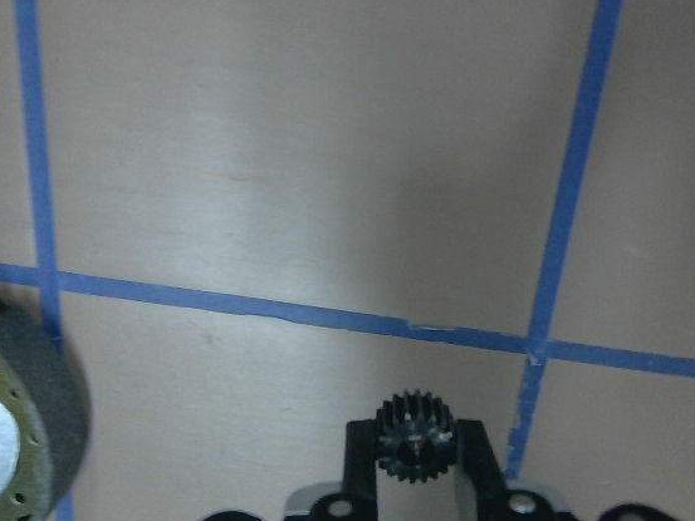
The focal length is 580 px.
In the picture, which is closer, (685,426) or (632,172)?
(632,172)

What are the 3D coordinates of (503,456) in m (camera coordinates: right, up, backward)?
(0.081, -0.102, -0.303)

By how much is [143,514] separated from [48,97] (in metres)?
0.228

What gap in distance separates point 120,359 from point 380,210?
0.508 feet

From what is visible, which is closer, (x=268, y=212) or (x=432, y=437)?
(x=432, y=437)

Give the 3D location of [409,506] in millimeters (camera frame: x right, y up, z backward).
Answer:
(12, -48, -114)

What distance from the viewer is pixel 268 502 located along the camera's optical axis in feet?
1.068

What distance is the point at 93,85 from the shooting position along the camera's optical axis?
259 millimetres

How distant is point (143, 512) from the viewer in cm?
33.5

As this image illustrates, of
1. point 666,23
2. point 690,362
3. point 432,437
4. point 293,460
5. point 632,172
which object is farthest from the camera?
point 293,460

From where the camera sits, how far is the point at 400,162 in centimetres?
25.8

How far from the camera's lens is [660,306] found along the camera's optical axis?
27.0cm

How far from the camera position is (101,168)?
0.271 m

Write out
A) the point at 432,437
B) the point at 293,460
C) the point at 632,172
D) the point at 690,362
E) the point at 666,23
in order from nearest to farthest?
the point at 432,437 < the point at 666,23 < the point at 632,172 < the point at 690,362 < the point at 293,460

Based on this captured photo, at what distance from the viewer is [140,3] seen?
24.6 centimetres

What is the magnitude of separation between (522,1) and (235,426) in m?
0.245

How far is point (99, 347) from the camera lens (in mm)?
302

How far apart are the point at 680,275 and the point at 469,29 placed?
148 mm

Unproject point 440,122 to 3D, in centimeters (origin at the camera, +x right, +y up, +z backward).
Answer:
(4.0, 6.0, -25.1)

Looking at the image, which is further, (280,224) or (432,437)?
(280,224)

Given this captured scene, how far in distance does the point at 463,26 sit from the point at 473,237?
9.2cm

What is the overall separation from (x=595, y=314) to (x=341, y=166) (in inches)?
5.47

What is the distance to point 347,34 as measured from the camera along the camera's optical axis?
0.243m
